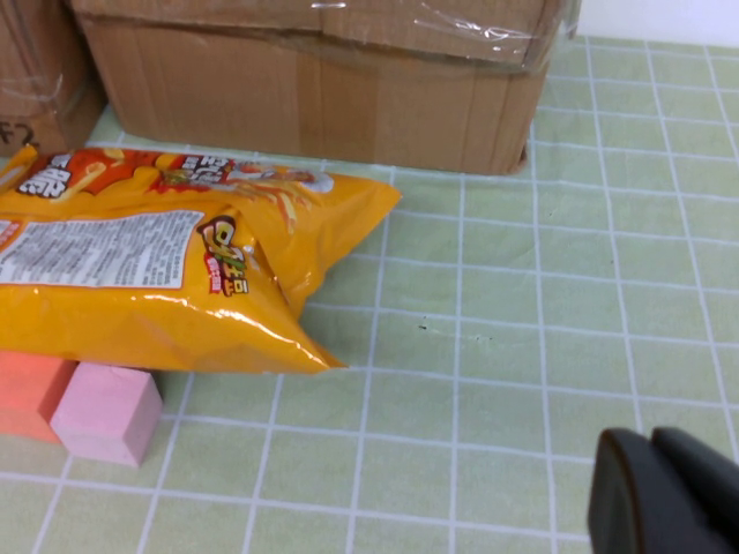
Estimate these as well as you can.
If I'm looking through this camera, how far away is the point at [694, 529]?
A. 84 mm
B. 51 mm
A.
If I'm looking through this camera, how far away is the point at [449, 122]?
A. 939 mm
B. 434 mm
B.
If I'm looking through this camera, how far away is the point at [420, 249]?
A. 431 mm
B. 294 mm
A.
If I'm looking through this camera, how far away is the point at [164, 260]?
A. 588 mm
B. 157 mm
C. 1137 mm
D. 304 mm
D.
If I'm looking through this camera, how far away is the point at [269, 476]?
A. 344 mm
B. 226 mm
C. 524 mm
A.
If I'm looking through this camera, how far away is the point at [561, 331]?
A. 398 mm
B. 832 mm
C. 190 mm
A.
